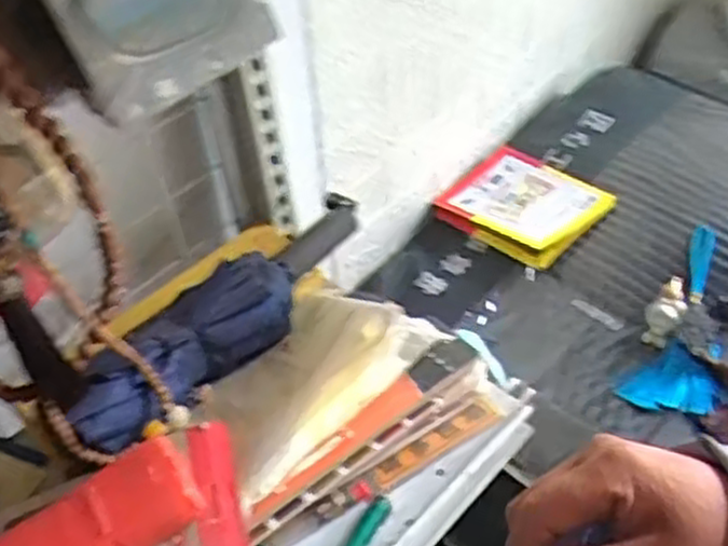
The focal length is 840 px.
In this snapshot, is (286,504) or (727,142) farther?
(727,142)

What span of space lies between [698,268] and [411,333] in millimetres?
469

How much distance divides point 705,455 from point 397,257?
0.76m

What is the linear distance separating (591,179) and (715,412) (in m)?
0.37

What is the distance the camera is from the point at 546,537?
398 mm

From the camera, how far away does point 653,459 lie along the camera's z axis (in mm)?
401

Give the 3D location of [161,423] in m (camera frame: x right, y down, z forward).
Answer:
(-0.151, 0.112, 0.621)

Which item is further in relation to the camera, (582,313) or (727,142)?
(727,142)

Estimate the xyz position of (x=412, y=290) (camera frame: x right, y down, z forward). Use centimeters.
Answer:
(6.4, 2.4, 111.1)

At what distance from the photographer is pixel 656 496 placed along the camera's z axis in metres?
0.38

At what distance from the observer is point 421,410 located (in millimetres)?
665

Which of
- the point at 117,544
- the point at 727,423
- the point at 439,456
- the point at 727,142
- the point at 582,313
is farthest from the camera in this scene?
the point at 727,142

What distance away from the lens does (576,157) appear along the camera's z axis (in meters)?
1.16

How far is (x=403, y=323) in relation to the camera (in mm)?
674

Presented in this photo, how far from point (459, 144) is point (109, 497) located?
756 millimetres

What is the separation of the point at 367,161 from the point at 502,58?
26.4 centimetres

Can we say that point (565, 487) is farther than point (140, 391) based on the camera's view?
No

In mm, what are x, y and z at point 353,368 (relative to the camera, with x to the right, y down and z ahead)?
(-8, 71, 624)

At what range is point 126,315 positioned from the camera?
73.3 centimetres

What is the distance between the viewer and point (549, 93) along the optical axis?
125.2 cm

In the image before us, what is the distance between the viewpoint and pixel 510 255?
109.4cm

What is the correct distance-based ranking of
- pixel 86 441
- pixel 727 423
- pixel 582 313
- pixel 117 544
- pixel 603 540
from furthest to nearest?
pixel 582 313
pixel 727 423
pixel 86 441
pixel 117 544
pixel 603 540

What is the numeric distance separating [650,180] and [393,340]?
582 millimetres
